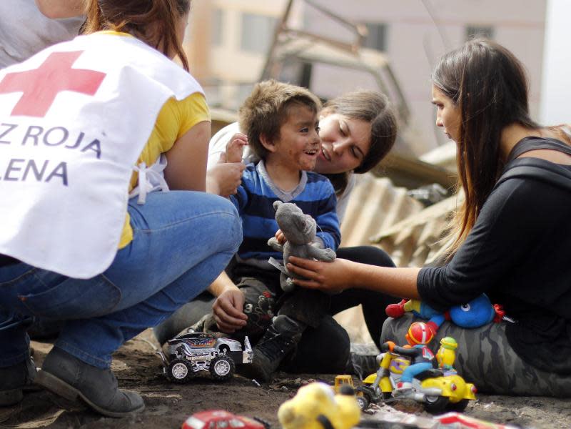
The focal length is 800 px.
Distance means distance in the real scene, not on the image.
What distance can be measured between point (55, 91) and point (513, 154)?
1.60m

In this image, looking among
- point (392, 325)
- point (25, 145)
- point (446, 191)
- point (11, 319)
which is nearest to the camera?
point (25, 145)

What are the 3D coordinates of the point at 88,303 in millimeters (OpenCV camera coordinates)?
(-532, 239, 2156)

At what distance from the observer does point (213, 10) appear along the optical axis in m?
27.9

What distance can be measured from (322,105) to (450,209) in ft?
5.44

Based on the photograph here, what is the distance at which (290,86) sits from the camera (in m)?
3.46

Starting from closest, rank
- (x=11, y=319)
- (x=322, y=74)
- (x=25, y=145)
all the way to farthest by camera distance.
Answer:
1. (x=25, y=145)
2. (x=11, y=319)
3. (x=322, y=74)

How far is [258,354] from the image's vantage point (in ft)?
9.82

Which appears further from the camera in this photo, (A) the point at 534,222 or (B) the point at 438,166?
(B) the point at 438,166

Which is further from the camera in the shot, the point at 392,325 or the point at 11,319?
the point at 392,325

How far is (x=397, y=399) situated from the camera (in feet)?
8.24

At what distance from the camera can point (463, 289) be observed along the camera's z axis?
2826mm

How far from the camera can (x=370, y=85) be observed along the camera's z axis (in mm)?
16844

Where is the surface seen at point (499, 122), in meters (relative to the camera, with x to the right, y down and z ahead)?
(0.78, -0.34, 2.93)

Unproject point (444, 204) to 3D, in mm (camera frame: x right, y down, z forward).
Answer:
(1096, -71, 5527)

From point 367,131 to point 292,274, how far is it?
0.83 m

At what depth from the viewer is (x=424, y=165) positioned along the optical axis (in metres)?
6.54

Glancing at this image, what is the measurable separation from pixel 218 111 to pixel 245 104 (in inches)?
110

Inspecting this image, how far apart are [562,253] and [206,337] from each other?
129 centimetres

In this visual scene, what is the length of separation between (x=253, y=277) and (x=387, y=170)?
3482mm

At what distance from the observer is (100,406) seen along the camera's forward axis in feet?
7.44

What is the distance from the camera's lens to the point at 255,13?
28281 mm

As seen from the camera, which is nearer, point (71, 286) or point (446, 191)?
point (71, 286)
